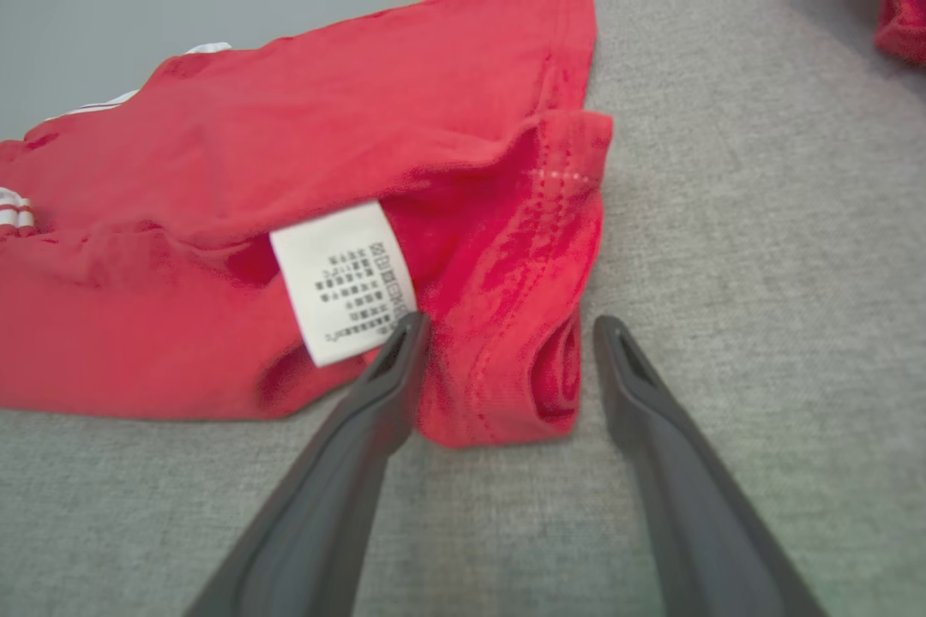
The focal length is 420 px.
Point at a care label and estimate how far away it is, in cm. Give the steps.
Position in the image: (343, 279)
Endpoints: (326, 216), (370, 348)
Span in pixels = sqrt((370 - 326)**2 + (348 - 216)**2) = 139 px
Physical span ~ 3.1 cm
Distance = focal length * physical span / span in pixels = 420 * 3.1 / 139 = 9.4 cm
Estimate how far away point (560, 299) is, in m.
0.092
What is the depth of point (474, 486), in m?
0.087
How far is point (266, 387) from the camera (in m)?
0.104
